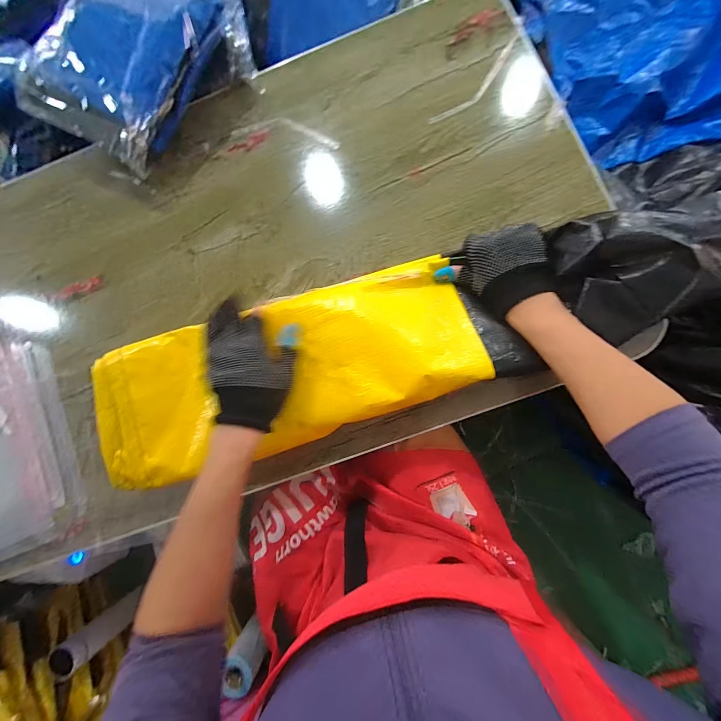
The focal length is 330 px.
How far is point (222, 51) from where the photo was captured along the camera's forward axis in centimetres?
48.5

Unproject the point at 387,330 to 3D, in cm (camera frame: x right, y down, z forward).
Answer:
(3.2, -3.6, 39.2)

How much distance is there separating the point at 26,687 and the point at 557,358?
107.6cm

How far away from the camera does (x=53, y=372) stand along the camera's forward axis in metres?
0.48

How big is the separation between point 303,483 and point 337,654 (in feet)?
0.85

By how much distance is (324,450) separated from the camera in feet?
1.41

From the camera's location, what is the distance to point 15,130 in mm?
738

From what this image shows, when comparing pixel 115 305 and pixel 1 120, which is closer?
pixel 115 305

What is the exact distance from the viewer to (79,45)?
0.42 metres

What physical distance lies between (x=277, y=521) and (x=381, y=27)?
0.75 metres

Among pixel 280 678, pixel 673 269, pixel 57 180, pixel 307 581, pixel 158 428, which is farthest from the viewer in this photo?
pixel 57 180

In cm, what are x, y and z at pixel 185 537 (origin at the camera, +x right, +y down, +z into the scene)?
(-16.0, 16.2, 30.0)

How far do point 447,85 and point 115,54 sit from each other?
44.5cm

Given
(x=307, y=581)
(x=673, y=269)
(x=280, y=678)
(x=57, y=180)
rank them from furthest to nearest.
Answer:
1. (x=57, y=180)
2. (x=307, y=581)
3. (x=673, y=269)
4. (x=280, y=678)

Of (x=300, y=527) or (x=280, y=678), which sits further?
(x=300, y=527)

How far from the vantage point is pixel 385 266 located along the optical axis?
0.45 metres

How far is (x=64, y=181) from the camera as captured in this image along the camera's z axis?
526 millimetres

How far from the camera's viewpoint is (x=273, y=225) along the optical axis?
0.48m

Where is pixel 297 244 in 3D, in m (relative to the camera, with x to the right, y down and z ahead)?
(-0.090, -0.165, 0.466)

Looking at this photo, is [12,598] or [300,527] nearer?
[300,527]

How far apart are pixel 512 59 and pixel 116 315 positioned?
0.68 meters

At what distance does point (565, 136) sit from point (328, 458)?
533 millimetres

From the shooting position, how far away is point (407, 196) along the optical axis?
460 millimetres
